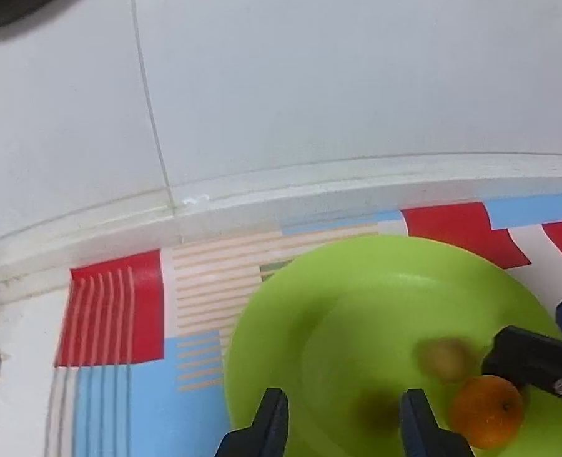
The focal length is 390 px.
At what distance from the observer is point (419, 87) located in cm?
27.7

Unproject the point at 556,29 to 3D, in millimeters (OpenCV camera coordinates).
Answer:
(226, -194, 243)

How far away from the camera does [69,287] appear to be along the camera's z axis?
28.6cm

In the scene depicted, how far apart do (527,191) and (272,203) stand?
25.5 centimetres

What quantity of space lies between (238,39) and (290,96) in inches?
2.29

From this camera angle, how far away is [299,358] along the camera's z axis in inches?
8.76

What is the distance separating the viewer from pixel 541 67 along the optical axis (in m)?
0.27

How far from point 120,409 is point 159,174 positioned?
0.17 meters

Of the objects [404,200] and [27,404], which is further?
[404,200]

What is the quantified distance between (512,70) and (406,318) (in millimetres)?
235

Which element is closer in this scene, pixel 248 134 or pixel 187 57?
pixel 187 57

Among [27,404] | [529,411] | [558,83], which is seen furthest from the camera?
[558,83]

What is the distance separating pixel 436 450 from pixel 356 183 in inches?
10.18

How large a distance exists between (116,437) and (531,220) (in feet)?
1.30

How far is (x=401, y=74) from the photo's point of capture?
0.27m

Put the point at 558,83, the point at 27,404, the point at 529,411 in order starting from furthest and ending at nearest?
the point at 558,83 → the point at 27,404 → the point at 529,411

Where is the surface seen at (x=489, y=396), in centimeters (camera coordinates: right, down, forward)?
(10.3, 8.1, 15.7)

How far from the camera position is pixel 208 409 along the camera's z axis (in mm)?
208

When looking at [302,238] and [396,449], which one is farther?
[302,238]

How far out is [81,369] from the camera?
228mm

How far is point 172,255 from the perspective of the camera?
0.989 feet

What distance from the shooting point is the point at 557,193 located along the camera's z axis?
0.34 metres

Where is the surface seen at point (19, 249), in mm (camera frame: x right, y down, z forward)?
(-239, 5, 290)
